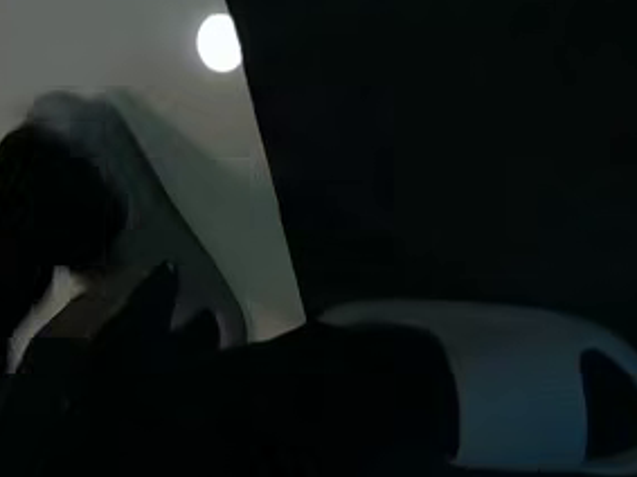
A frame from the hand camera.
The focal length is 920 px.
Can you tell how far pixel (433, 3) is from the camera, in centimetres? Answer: 57.6 centimeters
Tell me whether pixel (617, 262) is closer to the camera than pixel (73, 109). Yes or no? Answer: yes
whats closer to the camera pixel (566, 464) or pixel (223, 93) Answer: pixel (566, 464)
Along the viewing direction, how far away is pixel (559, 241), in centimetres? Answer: 56.7 centimeters
